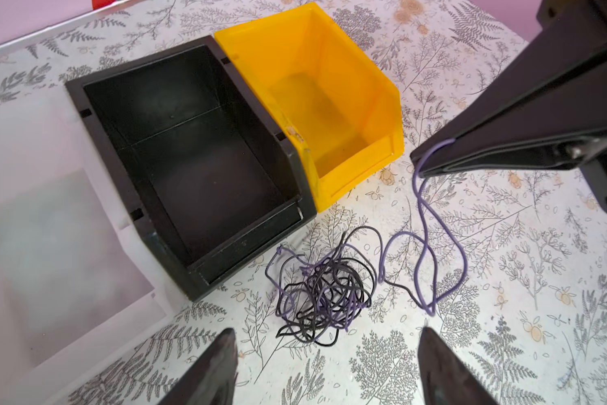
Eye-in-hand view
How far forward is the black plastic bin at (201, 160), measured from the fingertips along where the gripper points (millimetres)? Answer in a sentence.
Along the gripper's pointing direction, the black plastic bin at (201, 160) lies ahead of the fingertips by 195 mm.
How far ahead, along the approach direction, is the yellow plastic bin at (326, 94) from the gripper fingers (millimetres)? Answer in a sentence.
In the pointing direction, the distance still to close between the jaws and the yellow plastic bin at (326, 94) is 286 mm.
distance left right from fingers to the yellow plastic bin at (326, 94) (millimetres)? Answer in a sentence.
The left/right displacement of the yellow plastic bin at (326, 94) relative to the tool tip is 7 mm to the left.
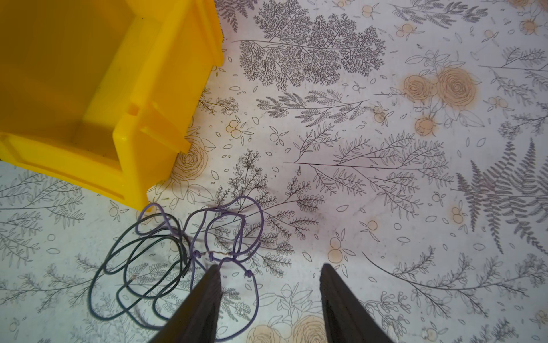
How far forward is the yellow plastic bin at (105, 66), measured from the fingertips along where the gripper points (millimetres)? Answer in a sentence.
Along the gripper's pointing direction, the yellow plastic bin at (105, 66) lies ahead of the fingertips by 150 mm.
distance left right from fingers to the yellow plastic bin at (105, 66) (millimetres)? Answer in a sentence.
The left/right displacement of the yellow plastic bin at (105, 66) relative to the tool tip is 167 mm to the left.
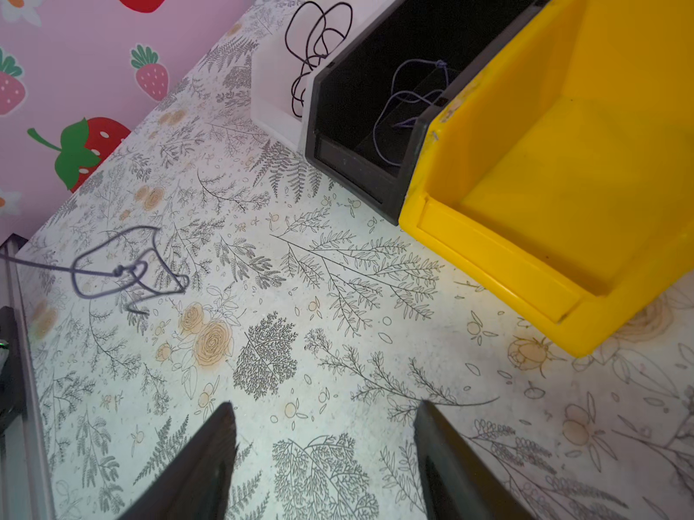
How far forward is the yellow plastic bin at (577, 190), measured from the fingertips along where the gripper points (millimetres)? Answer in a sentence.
Along the gripper's pointing direction, the yellow plastic bin at (577, 190) lies ahead of the fingertips by 133 mm.
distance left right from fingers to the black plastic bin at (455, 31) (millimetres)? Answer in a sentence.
The left/right displacement of the black plastic bin at (455, 31) relative to the tool tip is 116 mm to the right.
